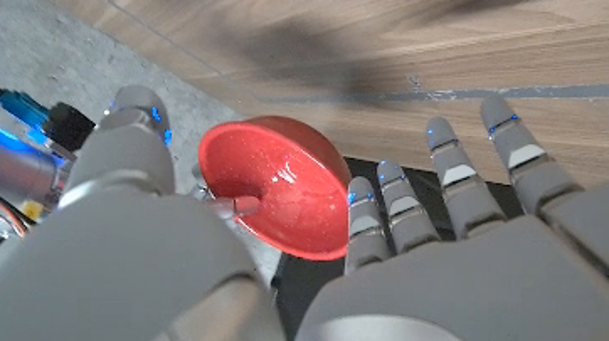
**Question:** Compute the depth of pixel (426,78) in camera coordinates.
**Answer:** Approximately 362 mm.

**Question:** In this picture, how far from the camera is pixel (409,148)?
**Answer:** Approximately 604 mm.

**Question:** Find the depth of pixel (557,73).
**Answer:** Approximately 260 mm.

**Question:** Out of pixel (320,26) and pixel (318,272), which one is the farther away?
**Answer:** Pixel (318,272).

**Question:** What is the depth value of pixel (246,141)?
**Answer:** Approximately 367 mm.

